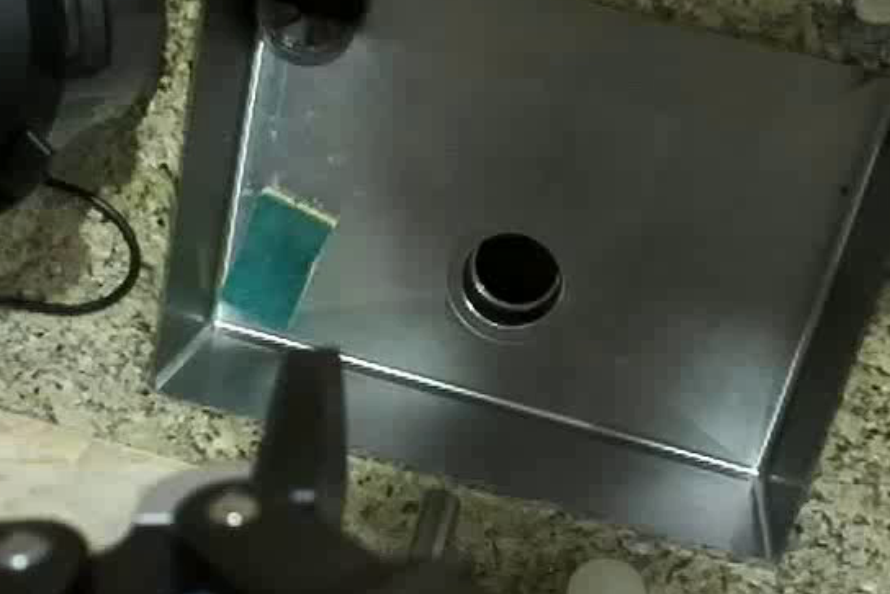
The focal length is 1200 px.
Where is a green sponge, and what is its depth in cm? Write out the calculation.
Position in the image: (288, 228)
Edge pixels: (246, 316), (298, 199)
Size in the image = √((298 − 246)² + (316 − 199)²) = 128 px
Physical size ≈ 11.8 cm
Distance = focal length × physical size / size in the image = 1200 × 11.8 / 128 = 110.6 cm
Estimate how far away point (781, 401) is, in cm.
102.0
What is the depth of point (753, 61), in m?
0.935
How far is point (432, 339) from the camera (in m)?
1.060
